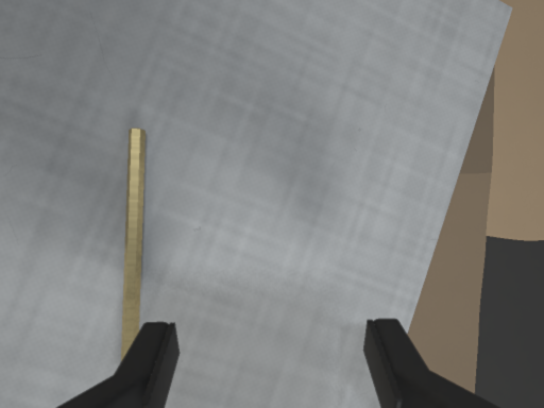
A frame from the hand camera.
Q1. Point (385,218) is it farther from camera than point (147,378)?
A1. Yes

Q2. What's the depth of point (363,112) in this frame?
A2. 5.2 inches

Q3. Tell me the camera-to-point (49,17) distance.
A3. 4.5 inches

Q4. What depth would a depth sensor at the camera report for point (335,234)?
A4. 5.1 inches

